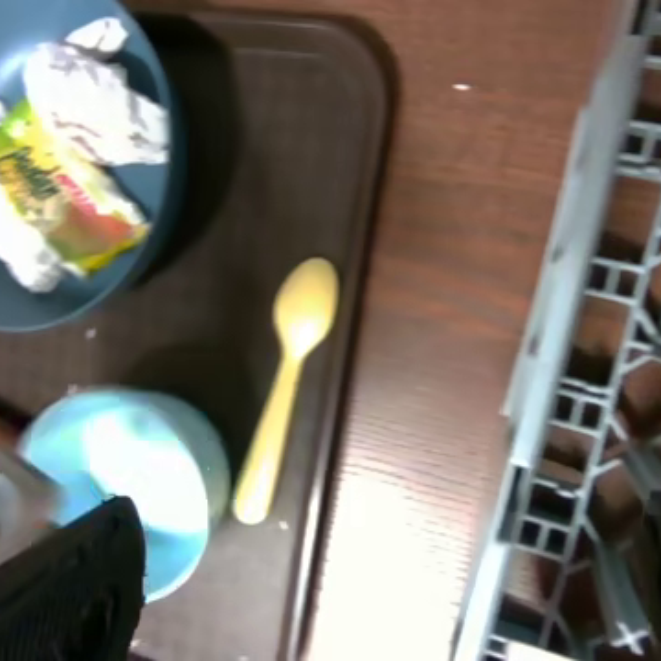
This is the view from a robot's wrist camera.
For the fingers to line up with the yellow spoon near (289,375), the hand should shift 2.1in to the left.
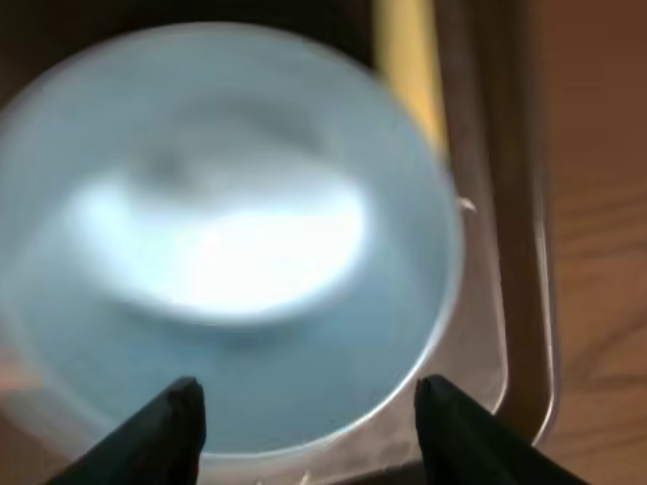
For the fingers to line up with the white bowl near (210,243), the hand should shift 1.3in to the left.
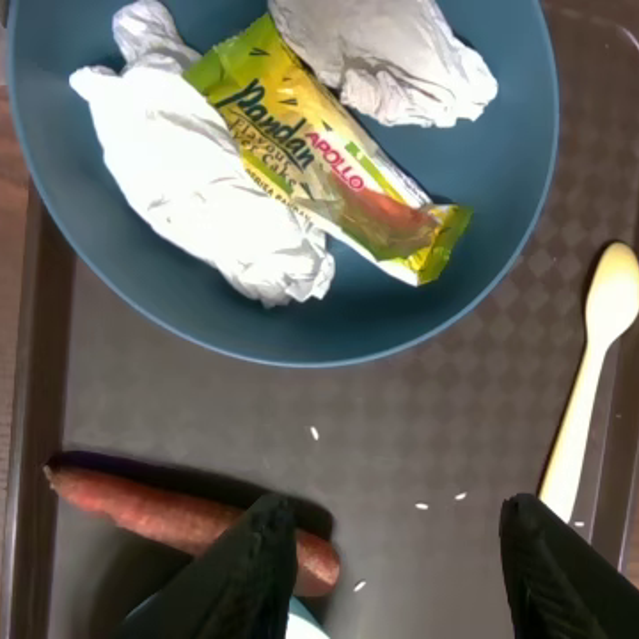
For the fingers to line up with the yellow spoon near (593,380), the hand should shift 4.3in to the right.
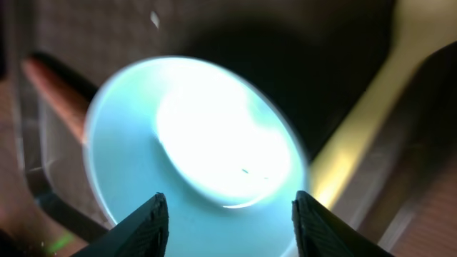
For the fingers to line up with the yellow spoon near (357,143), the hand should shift 2.7in to the right.
